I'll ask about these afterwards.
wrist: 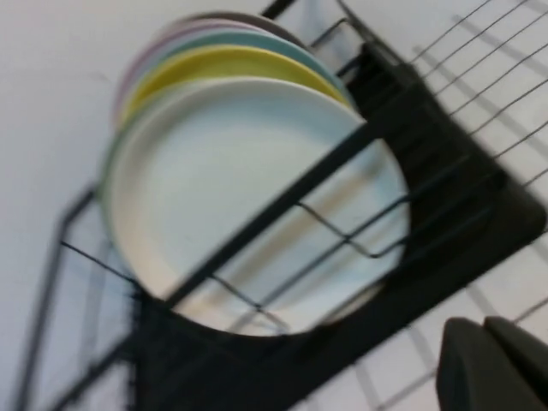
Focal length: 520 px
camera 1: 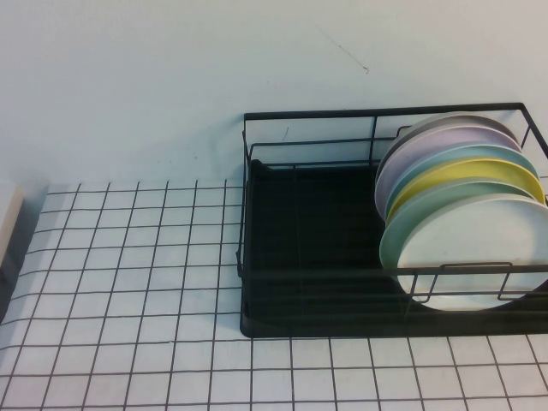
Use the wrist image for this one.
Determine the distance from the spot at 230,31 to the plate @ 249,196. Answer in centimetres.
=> 10.5 cm
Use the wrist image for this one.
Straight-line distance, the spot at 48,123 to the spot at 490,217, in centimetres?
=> 39.6 cm
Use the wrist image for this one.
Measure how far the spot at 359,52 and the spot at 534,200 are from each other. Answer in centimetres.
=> 23.8 cm
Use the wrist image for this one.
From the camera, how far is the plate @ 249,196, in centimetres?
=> 34.8 cm
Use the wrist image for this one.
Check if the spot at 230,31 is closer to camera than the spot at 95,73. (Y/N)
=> Y
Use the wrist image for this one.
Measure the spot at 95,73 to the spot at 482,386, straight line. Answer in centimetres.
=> 45.5 cm
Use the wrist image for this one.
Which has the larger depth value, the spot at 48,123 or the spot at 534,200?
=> the spot at 48,123
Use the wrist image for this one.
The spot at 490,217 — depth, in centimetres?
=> 29.6 cm
